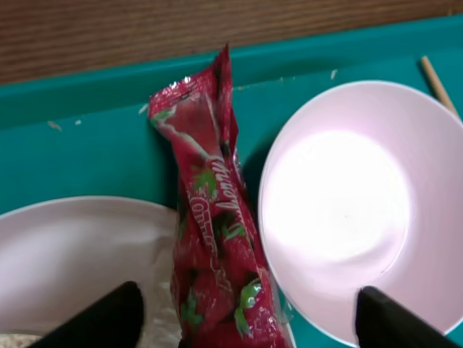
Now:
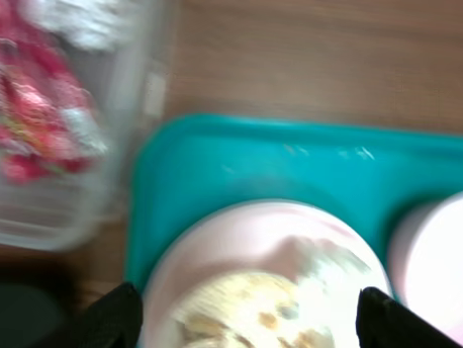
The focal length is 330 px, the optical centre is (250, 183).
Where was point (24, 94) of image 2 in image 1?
out of view
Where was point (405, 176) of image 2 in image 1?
[252, 113]
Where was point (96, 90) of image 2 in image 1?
out of view
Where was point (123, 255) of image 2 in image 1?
out of view
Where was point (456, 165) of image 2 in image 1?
[317, 78]
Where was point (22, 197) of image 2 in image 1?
out of view
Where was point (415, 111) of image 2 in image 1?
[236, 27]
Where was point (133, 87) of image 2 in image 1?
out of view
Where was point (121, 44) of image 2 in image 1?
out of view
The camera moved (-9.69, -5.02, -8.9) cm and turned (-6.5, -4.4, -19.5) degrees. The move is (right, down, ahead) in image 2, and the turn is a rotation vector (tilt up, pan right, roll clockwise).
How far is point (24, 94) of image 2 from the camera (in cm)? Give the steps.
Same point in image 1: out of view, so can't triangulate
Estimated depth ≈ 20.3 cm
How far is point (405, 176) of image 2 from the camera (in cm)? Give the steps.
Same point in image 1: (252, 113)
Lens distortion: small
Corrected for the turn = (252, 113) rotated by (6.5, 4.4, 19.5) degrees = (308, 82)
Disparity in x = 308 − 405 = -97 px
Pixels from centre = 308 − 250 = 58 px
Depth = (focal length × move right − pixels from centre × move ahead) / disparity = (330 × (-9.69) − 58 × (-8.9)) / (-97) = (-3197.7 − (-516.2)) / (-97) = -2681.5 / (-97) = 27.6 cm
